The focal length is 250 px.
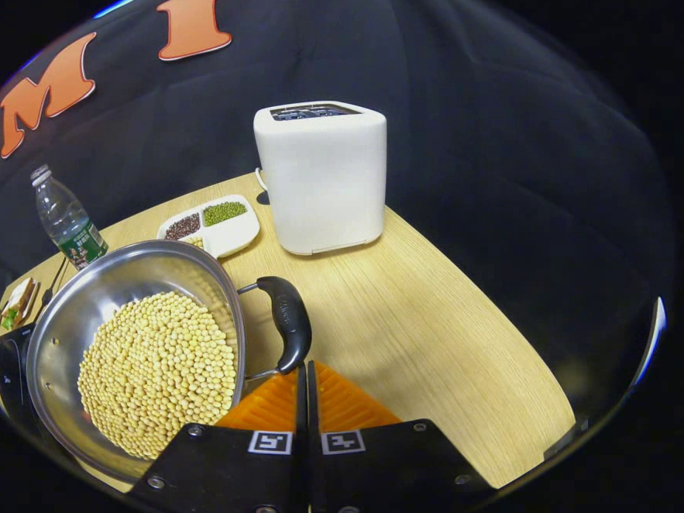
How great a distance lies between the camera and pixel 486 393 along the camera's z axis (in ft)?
0.483

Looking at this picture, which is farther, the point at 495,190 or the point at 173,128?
the point at 495,190

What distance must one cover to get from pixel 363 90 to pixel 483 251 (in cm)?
57.2

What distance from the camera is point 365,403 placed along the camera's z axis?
93 millimetres

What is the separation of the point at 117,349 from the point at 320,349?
213 mm

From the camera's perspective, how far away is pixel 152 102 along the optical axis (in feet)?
1.008

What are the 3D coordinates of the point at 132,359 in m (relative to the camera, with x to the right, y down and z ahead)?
(-0.197, 0.116, 0.154)

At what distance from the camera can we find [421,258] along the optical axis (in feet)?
0.875

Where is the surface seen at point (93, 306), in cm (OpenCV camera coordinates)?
(-28.9, 7.0, 17.4)

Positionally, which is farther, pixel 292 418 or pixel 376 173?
pixel 376 173

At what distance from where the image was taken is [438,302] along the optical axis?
0.727 feet

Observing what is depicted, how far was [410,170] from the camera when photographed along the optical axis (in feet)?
2.158

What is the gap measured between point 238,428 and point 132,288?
24.4 centimetres

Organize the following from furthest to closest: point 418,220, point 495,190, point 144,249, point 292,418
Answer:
1. point 418,220
2. point 495,190
3. point 144,249
4. point 292,418

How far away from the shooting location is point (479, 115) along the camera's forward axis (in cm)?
42.7

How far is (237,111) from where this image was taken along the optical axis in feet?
1.389

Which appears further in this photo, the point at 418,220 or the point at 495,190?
the point at 418,220

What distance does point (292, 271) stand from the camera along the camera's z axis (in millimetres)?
258

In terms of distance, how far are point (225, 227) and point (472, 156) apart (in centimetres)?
57.8

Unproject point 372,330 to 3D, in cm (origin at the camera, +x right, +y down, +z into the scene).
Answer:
(2.7, 7.1, 20.3)

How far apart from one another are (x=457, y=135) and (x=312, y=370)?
0.640 m

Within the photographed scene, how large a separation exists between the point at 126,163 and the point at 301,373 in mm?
601

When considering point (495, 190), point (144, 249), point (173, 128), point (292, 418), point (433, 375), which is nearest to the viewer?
point (292, 418)
